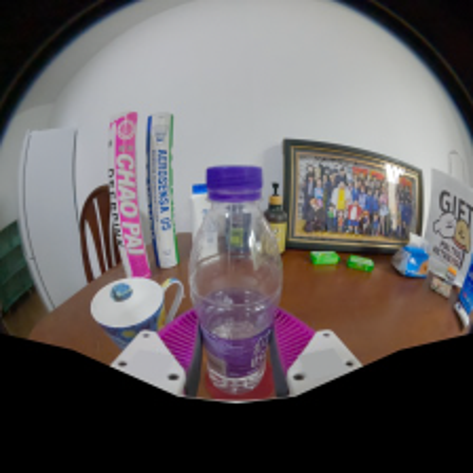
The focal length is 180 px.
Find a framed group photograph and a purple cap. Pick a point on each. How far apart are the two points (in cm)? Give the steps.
Framed group photograph: pixel (336, 197), depth: about 51.1 cm
Purple cap: pixel (224, 182), depth: about 8.5 cm
Difference across the image: about 33.1 cm
Depth difference = 51.1 - 8.5 = 42.6 cm
Total distance = sqrt(difference across the image^2 + depth difference^2) = sqrt(33.1^2 + 42.6^2) = 53.9 cm
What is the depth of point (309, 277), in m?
0.41
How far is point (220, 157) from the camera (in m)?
0.61
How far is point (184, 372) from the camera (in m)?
0.06
